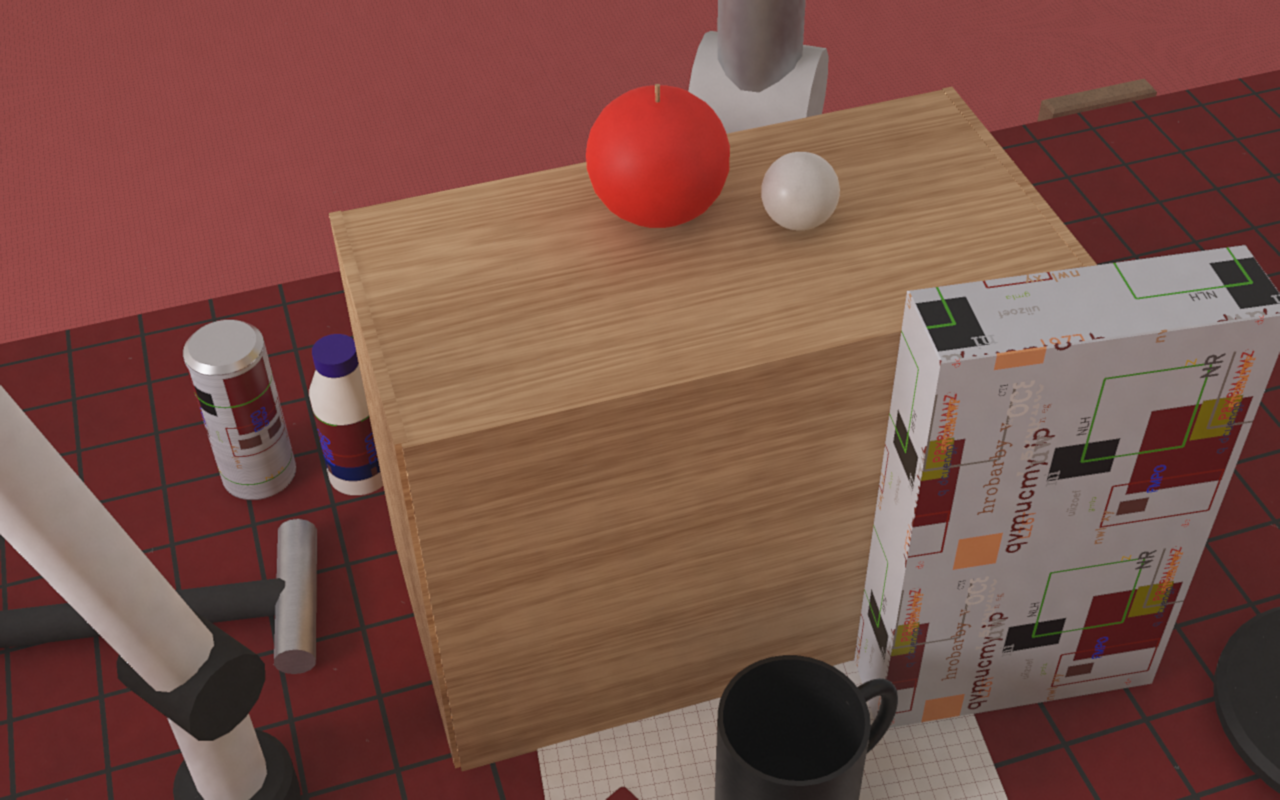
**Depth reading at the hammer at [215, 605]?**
102.1 centimetres.

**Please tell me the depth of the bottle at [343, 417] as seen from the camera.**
105.9 centimetres.

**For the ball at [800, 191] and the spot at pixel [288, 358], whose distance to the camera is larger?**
The spot at pixel [288, 358].

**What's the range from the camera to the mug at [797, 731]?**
93.3 centimetres.

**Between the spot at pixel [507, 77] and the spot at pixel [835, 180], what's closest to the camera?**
The spot at pixel [835, 180].

